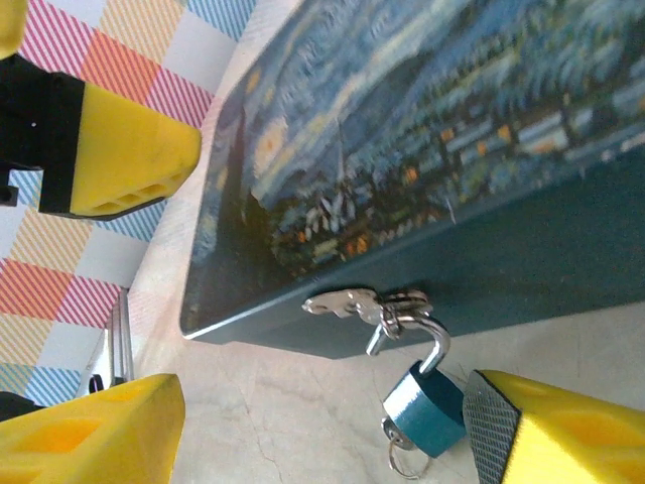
My fingers vs the tin at x=423, y=132: how far apart, left to right in cm?

2.0cm right

how far forward along the tool axis is the padlock at x=423, y=411 relative to the finger tips
Use cm.

Approximately 1.9cm

what's the side-to-side gap from the fingers to the padlock at x=423, y=411
Use cm.

3.1cm right

In the direction the fingers point, how far is the tin at x=423, y=132 ahead of the jaws in cm?

Approximately 1.3cm

